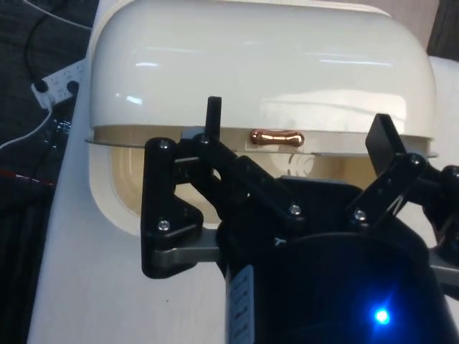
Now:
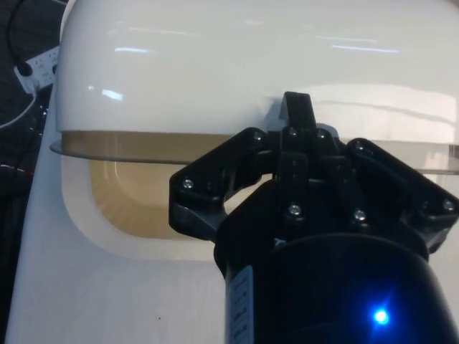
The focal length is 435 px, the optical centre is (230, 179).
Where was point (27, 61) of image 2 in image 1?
[43, 79]
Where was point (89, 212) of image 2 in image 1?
[111, 194]
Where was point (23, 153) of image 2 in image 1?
[38, 164]
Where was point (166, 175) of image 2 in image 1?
hidden
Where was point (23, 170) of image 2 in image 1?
[38, 180]
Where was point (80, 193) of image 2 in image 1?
[104, 178]
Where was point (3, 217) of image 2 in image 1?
[20, 223]
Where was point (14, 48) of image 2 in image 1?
[31, 66]
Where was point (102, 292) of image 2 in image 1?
[117, 274]
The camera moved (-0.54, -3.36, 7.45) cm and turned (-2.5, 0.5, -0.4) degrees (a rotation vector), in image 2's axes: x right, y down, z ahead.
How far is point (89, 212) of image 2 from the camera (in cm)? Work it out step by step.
Same point in image 1: (111, 194)
Lens distortion: small
Without the rotation = (111, 194) rotated by (2.5, -0.5, 0.4) degrees = (107, 174)
Disparity in y = 174 - 212 = -38 px
Pixels from centre = 174 - 179 = -5 px
Depth = (focal length * move down - pixels from centre * move ahead) / disparity = (435 * (-3.36) - (-5) * 7.45) / (-38) = (-1461.6 - (-37.25)) / (-38) = -1424.35 / (-38) = 37.5 cm
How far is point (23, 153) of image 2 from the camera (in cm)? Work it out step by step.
Same point in image 1: (38, 164)
Lens distortion: small
Without the rotation = (38, 164) rotated by (2.5, -0.5, 0.4) degrees = (33, 143)
Disparity in x = 33 - 23 = 10 px
Pixels from centre = 33 - 230 = -197 px
Depth = (focal length * move right - pixels from centre * move ahead) / disparity = (435 * (-0.54) - (-197) * 7.45) / 10 = (-234.9 - (-1467.65)) / 10 = 1232.75 / 10 = 123.3 cm
